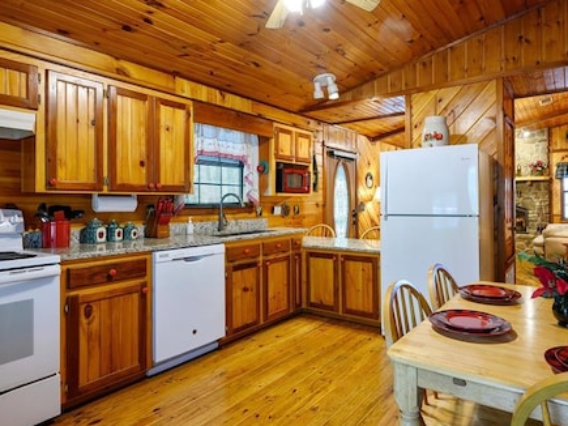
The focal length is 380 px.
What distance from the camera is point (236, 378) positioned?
2.72 metres

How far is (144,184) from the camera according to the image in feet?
10.1

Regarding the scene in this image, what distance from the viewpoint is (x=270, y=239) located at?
143 inches

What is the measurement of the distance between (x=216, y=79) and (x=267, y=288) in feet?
6.58

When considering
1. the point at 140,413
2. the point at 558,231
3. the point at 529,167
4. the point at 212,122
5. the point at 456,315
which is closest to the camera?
the point at 456,315

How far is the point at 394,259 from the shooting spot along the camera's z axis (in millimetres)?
3094

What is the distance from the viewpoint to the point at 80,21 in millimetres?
2557

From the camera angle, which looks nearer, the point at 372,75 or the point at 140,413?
the point at 140,413

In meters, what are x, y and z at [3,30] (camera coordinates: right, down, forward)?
(-1.67, -1.10, 2.45)

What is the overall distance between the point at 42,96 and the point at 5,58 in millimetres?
256

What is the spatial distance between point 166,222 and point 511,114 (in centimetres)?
361

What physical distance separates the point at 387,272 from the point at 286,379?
1187 mm

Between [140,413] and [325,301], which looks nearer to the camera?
[140,413]

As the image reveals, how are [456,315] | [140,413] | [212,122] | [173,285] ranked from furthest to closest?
1. [212,122]
2. [173,285]
3. [140,413]
4. [456,315]

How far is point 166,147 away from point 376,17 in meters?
2.02

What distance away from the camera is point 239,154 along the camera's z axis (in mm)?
4157

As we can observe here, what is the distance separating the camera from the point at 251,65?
3409mm

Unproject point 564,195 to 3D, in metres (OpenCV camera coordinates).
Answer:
(6.57, -0.41, 8.08)

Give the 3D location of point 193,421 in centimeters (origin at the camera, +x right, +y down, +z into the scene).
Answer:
(-49, 117, 223)

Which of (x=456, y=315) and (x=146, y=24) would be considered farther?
(x=146, y=24)

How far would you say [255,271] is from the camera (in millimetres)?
3489

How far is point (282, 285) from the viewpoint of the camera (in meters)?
3.78

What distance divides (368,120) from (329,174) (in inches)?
37.3
